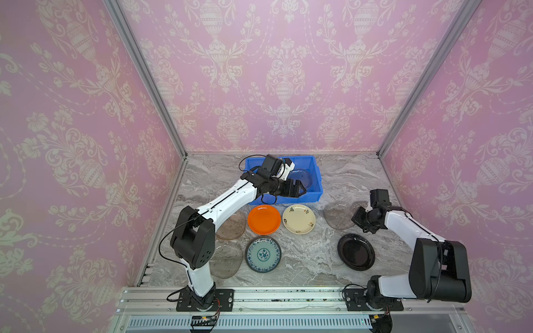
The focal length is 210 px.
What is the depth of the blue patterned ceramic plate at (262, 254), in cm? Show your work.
True size: about 15.2 cm
Opposite edges: (244, 254), (281, 254)
Apparent size = 281 - 244 = 37 px
Distance = focal length * true size / apparent size = 210 * 15.2 / 37 = 86.3 cm
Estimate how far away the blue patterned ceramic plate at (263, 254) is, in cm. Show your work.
True size: about 14.7 cm
Opposite edges: (263, 236), (263, 273)
Apparent size = 273 - 236 = 37 px
Distance = focal length * true size / apparent size = 210 * 14.7 / 37 = 83.4 cm
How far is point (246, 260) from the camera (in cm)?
83.4
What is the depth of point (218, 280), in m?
0.801
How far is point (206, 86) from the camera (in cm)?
95.4
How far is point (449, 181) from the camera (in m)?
0.798
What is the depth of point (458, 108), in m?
0.767
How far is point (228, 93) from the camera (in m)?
0.976
